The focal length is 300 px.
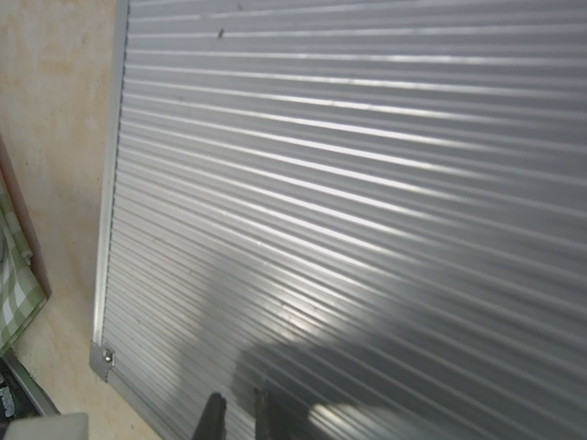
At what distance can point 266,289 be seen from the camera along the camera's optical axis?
0.082 m

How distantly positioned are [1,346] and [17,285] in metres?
0.089

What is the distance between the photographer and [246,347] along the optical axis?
0.087 metres

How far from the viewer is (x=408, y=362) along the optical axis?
70mm

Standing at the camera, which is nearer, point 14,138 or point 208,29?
point 208,29

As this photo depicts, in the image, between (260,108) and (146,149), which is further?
(146,149)

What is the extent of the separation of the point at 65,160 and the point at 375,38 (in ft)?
0.610

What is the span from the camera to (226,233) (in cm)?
8.6

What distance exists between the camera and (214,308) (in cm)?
9.1

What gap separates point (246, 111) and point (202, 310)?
5.8 cm

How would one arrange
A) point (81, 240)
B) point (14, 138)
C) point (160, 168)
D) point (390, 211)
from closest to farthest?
point (390, 211) → point (160, 168) → point (81, 240) → point (14, 138)

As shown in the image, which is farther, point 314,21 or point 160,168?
point 160,168

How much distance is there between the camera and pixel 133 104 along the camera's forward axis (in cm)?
10.7

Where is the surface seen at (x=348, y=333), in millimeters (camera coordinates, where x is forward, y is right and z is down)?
(73, 12, 25)

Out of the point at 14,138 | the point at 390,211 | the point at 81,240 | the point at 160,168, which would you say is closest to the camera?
the point at 390,211

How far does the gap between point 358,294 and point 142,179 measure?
84mm

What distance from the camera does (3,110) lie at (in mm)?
213

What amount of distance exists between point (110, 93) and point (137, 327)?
0.090m

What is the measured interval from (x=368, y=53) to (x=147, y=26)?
0.080m

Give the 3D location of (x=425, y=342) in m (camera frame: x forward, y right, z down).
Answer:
(0.068, 0.027, 0.024)

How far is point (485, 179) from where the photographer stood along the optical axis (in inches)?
2.41

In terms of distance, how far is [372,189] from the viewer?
0.228ft

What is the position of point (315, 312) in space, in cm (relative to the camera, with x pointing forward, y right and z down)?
(7.6, 0.5, 2.1)
